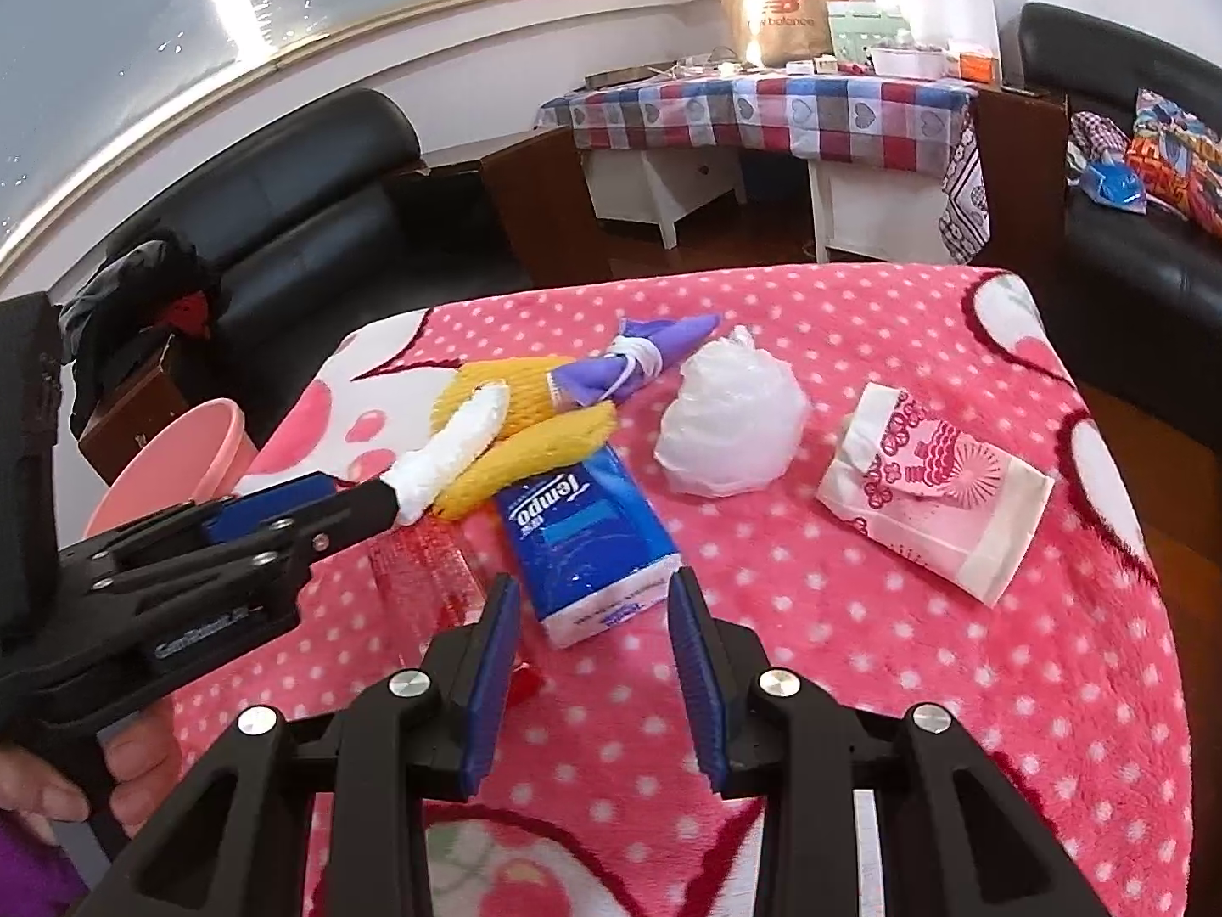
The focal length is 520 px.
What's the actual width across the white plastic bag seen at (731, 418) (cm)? 5.2 centimeters
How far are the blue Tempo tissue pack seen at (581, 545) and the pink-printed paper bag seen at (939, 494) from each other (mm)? 130 millimeters
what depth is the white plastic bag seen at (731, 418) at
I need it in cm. 18.6 centimeters
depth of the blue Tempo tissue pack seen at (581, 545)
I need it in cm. 18.1 centimeters
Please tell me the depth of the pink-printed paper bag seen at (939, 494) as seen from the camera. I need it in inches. 6.1 inches
